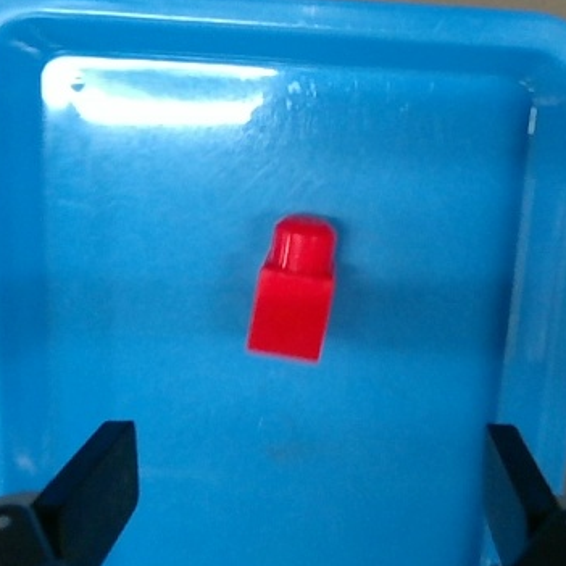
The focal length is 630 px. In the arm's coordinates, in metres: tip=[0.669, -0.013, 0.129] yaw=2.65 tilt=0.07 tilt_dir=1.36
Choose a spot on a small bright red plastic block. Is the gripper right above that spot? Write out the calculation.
Small bright red plastic block: pixel (294, 291)
Spot straight below the gripper: (319, 340)
Error right in the picture ≈ -0.010 m
Error up in the picture ≈ 0.022 m
Picture right, in the arm's axes = (cos(yaw), sin(yaw)) = (cos(2.65), sin(2.65)) = (-0.882, 0.472)
Picture up, in the arm's axes = (-sin(yaw), cos(yaw)) = (-0.472, -0.882)
Move = error right × picture right + error up × picture up = -0.010 × (-0.882, 0.472) + 0.022 × (-0.472, -0.882) = (-0.002, -0.024) m
Goal = tip + move = (0.669, -0.013) + (-0.002, -0.024) = (0.667, -0.037) m
Distance to move = √((-0.002)² + (-0.024)²) = 0.024 m
Lined up (within 0.02 m)? 0.024 ≥ 0.02, so no
